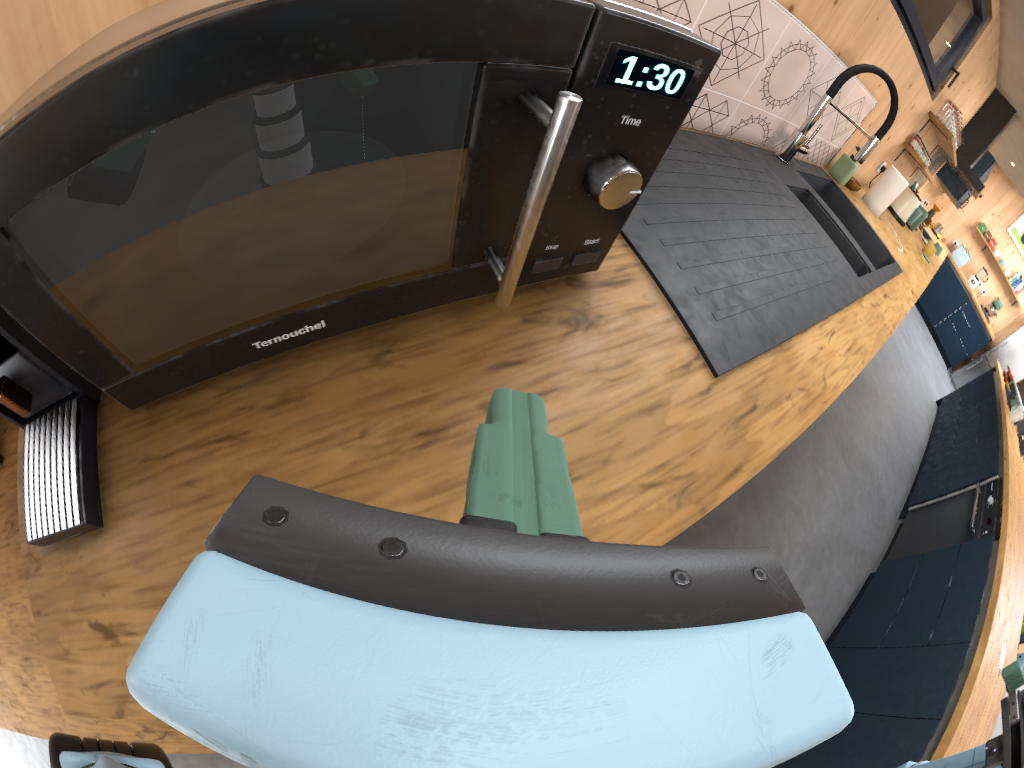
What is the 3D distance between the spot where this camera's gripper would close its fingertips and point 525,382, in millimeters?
185

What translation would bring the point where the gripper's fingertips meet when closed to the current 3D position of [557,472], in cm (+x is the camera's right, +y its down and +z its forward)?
(1.2, 1.3, -4.8)

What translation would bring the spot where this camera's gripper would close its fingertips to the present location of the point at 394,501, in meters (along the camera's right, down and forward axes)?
(-0.089, 0.077, 0.120)

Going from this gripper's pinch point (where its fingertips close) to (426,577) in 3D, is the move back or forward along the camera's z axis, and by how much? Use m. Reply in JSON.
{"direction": "back", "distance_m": 0.101}

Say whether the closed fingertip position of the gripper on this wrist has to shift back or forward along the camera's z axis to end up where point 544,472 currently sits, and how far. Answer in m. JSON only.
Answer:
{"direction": "back", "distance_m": 0.050}

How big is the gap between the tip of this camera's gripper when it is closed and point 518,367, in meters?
0.191

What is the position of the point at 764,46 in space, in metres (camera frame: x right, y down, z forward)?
(0.567, -0.758, 0.493)

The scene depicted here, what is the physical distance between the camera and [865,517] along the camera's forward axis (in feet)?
4.863

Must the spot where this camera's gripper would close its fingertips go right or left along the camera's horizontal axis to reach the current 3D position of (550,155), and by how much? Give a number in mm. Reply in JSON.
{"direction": "right", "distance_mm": 19}

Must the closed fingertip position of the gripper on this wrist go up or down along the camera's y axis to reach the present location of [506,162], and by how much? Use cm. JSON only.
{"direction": "up", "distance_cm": 15.0}

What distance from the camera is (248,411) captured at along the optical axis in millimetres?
272

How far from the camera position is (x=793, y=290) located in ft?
1.640

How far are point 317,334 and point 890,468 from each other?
3163 mm

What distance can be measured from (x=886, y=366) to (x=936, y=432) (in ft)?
2.731

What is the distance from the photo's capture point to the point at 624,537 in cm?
29.5

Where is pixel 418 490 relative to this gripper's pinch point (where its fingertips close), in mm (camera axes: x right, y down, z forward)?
(-72, 69, 127)

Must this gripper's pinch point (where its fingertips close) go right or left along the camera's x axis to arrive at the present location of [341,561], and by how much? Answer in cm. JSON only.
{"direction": "left", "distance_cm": 2.6}

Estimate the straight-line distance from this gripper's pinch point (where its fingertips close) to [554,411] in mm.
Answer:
182

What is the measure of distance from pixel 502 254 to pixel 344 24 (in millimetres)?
217

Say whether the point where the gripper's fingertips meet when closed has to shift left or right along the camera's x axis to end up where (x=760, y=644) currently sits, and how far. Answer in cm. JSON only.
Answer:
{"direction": "right", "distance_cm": 4.1}
